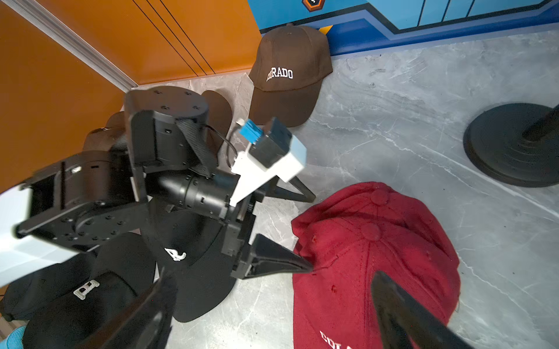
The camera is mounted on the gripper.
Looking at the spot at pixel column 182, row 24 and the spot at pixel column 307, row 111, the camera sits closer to the spot at pixel column 307, row 111.
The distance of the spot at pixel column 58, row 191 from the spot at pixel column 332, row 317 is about 271 millimeters.
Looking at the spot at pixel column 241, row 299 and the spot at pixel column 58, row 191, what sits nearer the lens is the spot at pixel column 58, row 191.
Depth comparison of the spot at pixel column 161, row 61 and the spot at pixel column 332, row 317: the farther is the spot at pixel column 161, row 61.
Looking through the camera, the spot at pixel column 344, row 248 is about 199 millimeters away.
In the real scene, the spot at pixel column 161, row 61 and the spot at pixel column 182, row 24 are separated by 186 millimeters, point to point.
